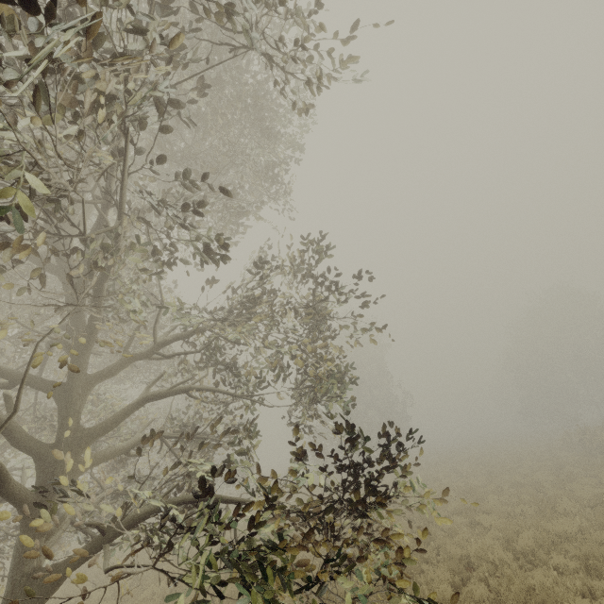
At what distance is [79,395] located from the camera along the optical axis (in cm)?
570

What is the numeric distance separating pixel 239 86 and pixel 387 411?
106ft

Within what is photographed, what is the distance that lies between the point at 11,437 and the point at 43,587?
86.2 inches

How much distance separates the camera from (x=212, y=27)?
709 centimetres

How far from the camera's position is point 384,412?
103 ft

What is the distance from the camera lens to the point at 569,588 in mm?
6430

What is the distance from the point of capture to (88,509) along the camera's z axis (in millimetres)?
3656

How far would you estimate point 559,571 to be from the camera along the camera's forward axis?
736 cm

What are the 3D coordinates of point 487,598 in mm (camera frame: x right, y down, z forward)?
(4138, 6622, 6738)

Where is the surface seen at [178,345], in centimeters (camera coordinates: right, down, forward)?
(-999, 356, 2450)

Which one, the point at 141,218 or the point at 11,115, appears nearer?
the point at 11,115

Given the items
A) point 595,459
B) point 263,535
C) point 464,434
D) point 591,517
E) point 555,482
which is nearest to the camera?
point 263,535

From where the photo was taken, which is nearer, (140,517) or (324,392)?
(140,517)

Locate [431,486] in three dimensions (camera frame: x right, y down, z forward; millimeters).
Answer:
(7822, 11121, 18203)

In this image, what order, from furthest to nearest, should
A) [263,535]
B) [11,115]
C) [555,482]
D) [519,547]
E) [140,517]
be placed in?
[555,482] → [519,547] → [140,517] → [263,535] → [11,115]

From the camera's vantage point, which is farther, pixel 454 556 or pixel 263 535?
pixel 454 556

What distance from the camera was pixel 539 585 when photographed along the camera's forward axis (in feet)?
20.9

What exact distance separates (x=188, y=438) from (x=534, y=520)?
38.9ft

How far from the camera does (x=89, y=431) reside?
5.51 meters

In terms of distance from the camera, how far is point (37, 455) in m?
4.90
